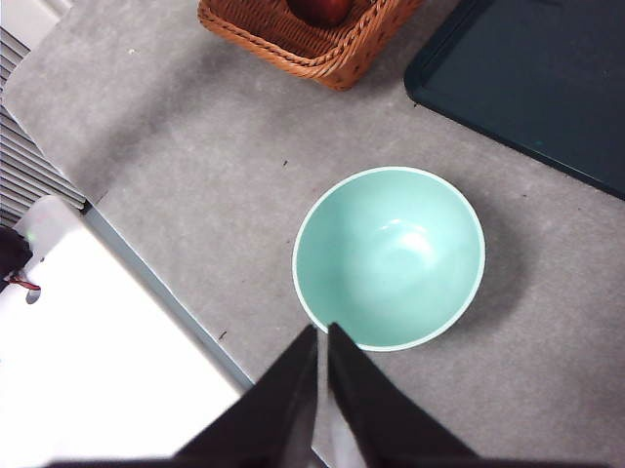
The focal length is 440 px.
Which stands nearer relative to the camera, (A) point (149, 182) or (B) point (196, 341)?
(B) point (196, 341)

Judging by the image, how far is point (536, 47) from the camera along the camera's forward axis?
0.342 metres

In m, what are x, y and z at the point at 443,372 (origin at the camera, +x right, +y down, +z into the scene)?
(0.079, 0.090, 0.284)

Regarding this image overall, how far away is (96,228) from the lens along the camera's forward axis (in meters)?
0.453

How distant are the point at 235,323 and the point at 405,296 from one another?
13.8 cm

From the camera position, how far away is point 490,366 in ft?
0.905

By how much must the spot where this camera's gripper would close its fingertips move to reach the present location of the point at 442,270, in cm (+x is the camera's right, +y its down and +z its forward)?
(8.0, -0.4, 16.8)

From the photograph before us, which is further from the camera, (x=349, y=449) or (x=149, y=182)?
(x=149, y=182)

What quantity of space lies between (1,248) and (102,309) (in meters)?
0.129

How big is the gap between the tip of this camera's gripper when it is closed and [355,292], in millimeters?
186

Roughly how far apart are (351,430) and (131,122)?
485mm

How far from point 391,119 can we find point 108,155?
1.016 feet

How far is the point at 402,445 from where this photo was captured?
6.8 cm

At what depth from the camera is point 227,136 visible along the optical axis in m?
0.429

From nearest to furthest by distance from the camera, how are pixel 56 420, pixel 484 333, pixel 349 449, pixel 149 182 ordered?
1. pixel 349 449
2. pixel 484 333
3. pixel 56 420
4. pixel 149 182

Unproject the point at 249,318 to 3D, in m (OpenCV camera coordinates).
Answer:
(-0.056, 0.068, 0.347)

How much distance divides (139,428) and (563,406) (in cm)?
30.1

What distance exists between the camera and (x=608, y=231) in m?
0.280

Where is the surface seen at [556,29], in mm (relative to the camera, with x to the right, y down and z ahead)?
(182, -157, 342)

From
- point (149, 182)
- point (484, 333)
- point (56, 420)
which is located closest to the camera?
point (484, 333)

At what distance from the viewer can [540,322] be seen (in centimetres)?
27.5

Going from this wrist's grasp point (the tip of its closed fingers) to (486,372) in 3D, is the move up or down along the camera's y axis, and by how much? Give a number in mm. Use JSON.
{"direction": "down", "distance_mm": 58}

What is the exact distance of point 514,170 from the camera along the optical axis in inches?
12.44

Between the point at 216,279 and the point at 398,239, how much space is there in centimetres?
15.9

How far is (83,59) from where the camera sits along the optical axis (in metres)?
0.567

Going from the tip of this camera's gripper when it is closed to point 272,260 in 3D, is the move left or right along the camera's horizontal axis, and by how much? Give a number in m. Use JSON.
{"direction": "left", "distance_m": 0.040}

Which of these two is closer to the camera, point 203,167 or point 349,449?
point 349,449
